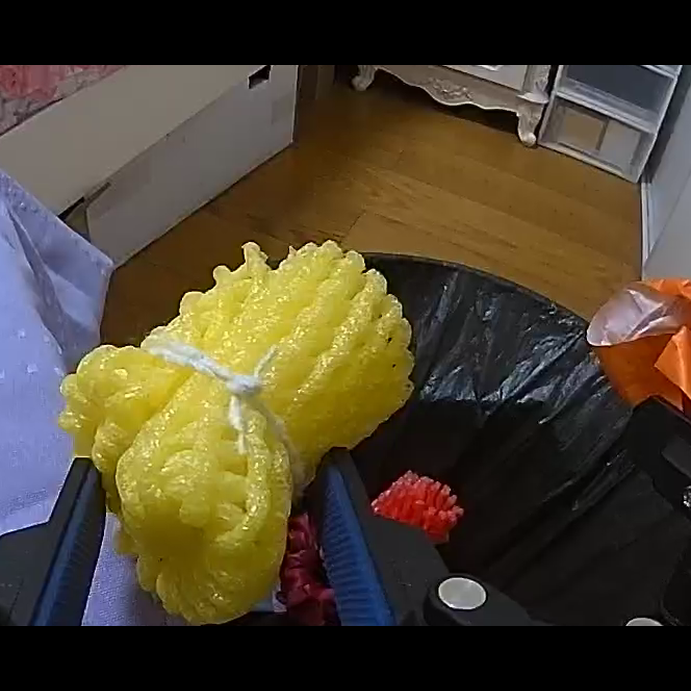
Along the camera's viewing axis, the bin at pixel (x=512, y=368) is 323 mm out.
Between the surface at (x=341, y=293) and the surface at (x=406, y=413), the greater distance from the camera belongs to the surface at (x=406, y=413).
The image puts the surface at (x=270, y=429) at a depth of 103 mm.
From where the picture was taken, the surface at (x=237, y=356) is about 108 mm away.
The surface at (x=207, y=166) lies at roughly 1189 mm from the camera.
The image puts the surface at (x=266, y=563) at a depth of 95 mm.
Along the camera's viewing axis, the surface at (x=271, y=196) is 1312 mm out.
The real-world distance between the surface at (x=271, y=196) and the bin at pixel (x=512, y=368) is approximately 1068 mm.
